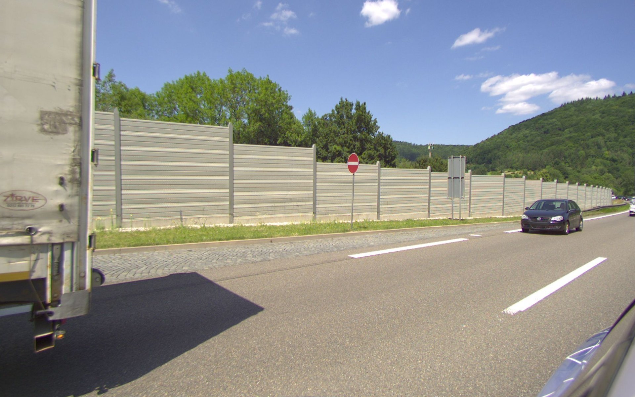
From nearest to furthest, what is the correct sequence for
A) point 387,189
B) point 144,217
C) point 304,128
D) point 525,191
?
point 144,217 → point 387,189 → point 525,191 → point 304,128

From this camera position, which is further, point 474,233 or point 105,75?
point 474,233

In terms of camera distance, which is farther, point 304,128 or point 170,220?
point 304,128

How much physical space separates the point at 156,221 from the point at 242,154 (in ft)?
13.6

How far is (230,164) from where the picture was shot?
1345 cm

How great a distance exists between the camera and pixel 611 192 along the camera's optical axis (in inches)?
2022

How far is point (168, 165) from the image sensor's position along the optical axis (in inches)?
485

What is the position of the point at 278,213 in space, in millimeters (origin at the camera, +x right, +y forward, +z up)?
(-1543, 14681, -797)

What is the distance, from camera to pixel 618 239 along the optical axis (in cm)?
1156

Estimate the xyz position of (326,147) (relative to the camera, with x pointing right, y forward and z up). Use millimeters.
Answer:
(1895, 47174, 6530)

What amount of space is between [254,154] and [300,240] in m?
5.10

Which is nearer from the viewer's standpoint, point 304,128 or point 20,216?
point 20,216

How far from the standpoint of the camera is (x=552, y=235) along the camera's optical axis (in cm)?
1255

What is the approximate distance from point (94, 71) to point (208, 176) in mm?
11001

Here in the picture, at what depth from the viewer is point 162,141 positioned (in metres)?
12.2

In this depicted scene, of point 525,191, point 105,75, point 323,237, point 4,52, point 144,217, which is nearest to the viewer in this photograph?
point 4,52

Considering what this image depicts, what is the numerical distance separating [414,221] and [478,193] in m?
8.57

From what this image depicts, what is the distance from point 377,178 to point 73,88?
629 inches

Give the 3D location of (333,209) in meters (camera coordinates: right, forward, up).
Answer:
(0.99, 16.14, -0.69)

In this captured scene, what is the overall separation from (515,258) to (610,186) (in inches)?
2413

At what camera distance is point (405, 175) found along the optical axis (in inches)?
726

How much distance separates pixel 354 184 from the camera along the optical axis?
1673 centimetres

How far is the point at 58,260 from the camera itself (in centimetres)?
704
